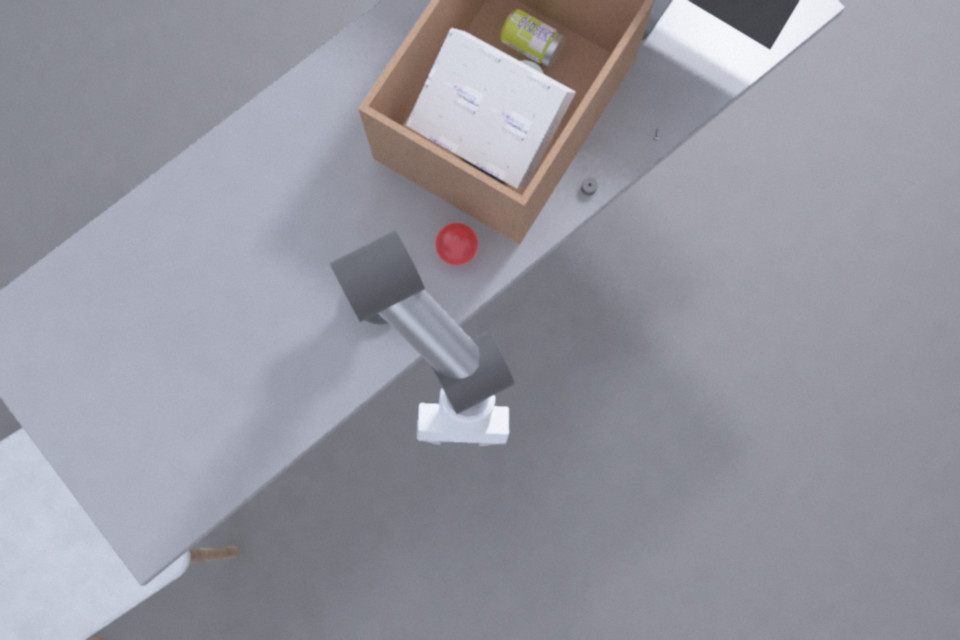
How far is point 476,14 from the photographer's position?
183.6 cm

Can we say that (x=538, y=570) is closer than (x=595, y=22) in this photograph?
No

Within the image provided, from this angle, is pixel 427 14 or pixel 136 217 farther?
pixel 136 217

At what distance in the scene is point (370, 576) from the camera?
98.26 inches

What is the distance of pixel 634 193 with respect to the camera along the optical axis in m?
2.687

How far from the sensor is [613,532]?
8.245ft

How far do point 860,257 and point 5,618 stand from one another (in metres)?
2.171

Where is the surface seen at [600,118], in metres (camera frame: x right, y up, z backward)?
(0.213, 0.356, -1.800)

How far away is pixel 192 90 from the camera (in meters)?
2.752

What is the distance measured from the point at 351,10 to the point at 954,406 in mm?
1897

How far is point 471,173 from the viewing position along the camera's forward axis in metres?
1.550

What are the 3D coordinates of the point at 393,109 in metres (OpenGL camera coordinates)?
(-0.144, 0.351, -1.698)

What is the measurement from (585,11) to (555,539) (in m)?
1.318

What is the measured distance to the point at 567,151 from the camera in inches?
65.00

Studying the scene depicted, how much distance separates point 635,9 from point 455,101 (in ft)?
1.091

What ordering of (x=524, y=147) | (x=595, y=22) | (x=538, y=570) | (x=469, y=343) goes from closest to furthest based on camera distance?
(x=469, y=343)
(x=524, y=147)
(x=595, y=22)
(x=538, y=570)

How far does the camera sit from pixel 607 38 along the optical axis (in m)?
1.781
